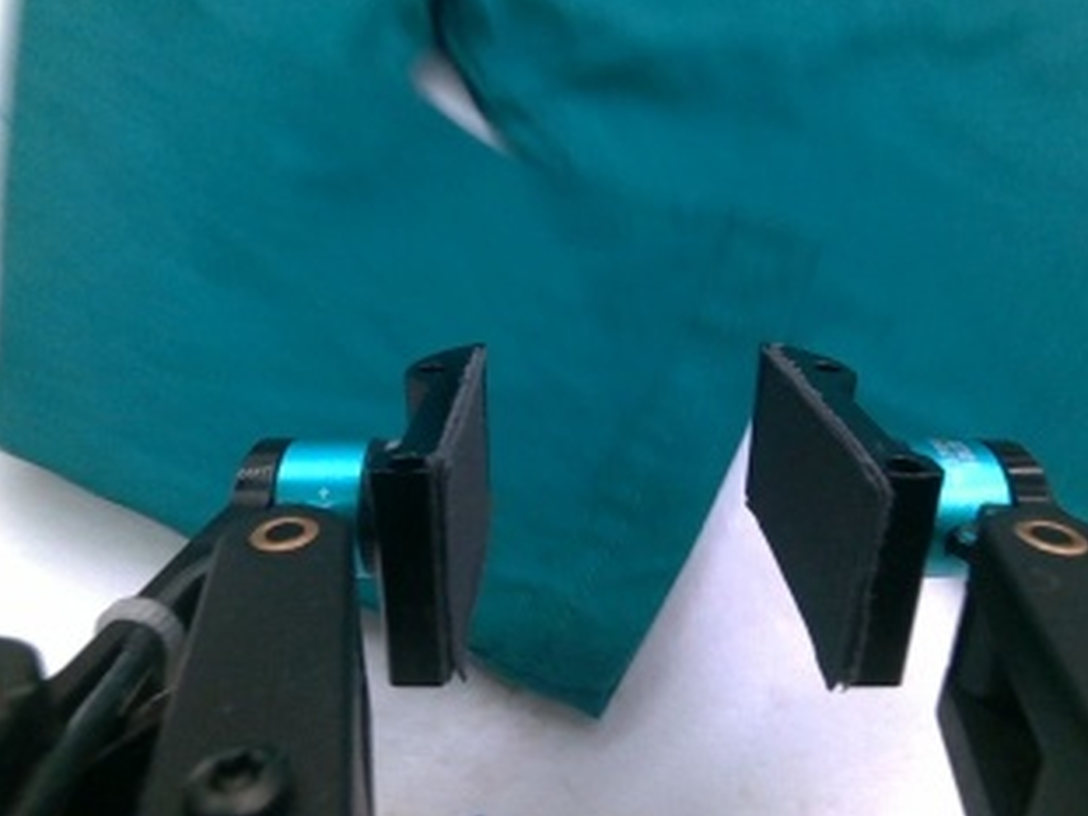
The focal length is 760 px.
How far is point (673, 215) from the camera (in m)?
0.172
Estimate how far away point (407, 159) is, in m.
0.173
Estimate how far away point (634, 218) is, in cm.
17.1
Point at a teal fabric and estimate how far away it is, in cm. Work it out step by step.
Pixel: (271, 232)
Endpoints: (9, 126), (730, 451)
Apparent size = √((730 − 9)² + (451 − 126)²) = 791 px
True size ≈ 16.8 cm
Depth = focal length × true size / apparent size = 760 × 16.8 / 791 = 16.1 cm
